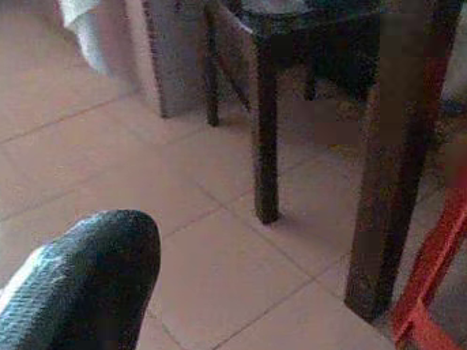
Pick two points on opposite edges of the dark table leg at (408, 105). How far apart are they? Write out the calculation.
Real span ≈ 8.3 cm
Endpoints: (372, 99), (437, 111)
Span in pixels = √((437 − 372)² + (111 − 99)²) = 66 px
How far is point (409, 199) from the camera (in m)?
0.814
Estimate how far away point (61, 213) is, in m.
1.147
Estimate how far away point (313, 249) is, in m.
1.094
